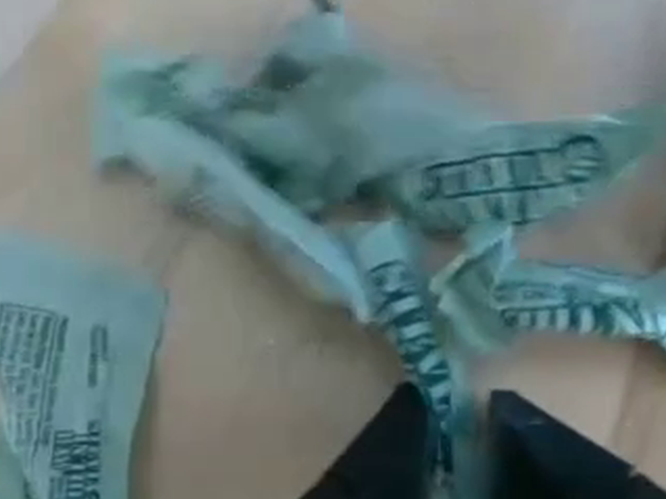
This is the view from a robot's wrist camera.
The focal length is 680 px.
The distance from the camera to point (623,61) comes out to 0.13 metres.
The distance from the camera to point (97,470) comes out to 0.10 metres.
The distance from the camera to point (506,287) comes out to 0.10 metres.
The distance from the camera to point (621,406) comes out to 0.11 metres.
